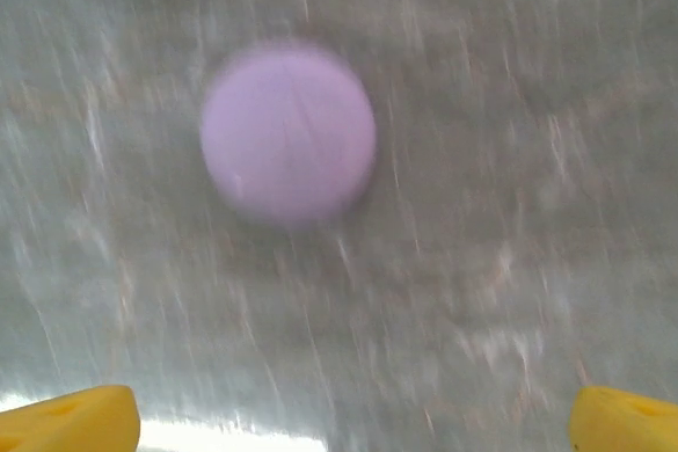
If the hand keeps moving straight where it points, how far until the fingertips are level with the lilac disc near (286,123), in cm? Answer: 5cm
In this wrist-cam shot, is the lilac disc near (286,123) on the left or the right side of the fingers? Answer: Left
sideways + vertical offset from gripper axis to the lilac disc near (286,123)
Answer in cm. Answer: Left 2cm, up 5cm
